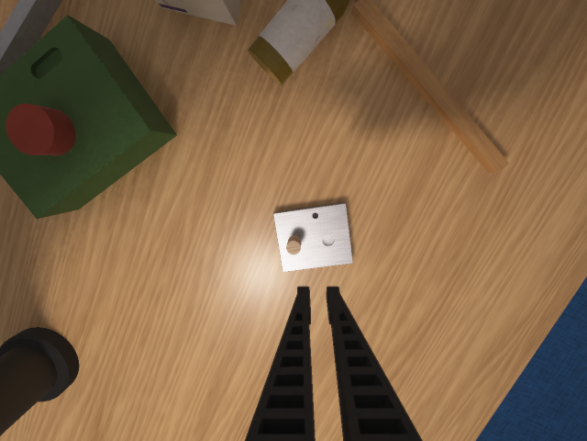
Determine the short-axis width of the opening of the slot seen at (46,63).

approximately 1.3 cm

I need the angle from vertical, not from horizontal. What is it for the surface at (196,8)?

approximately 0°

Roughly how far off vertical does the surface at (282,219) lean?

approximately 90°

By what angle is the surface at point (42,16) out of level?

approximately 90°

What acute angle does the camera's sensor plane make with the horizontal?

approximately 12°

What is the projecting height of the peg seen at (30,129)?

approximately 2.3 cm

